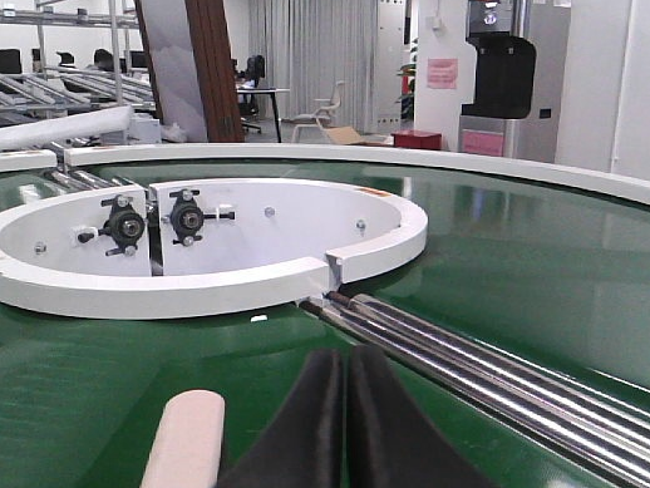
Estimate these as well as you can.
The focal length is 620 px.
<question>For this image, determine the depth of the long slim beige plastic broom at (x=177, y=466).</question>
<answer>It's roughly 32.9 cm from the lens.</answer>
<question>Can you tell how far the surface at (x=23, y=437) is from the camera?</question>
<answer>It's about 45.1 cm away.</answer>
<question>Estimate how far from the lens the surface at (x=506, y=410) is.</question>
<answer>Approximately 48.0 cm.</answer>
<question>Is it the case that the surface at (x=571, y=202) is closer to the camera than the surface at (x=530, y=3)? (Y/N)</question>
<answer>Y</answer>
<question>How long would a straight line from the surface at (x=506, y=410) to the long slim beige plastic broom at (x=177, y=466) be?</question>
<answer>The distance is about 26.5 cm.</answer>
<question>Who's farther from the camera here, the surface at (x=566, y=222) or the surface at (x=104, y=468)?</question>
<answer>The surface at (x=566, y=222), I'd say.</answer>
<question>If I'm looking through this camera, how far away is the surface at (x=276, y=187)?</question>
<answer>About 117.6 cm.</answer>
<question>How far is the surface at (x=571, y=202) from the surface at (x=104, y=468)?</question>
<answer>Approximately 102.9 cm.</answer>
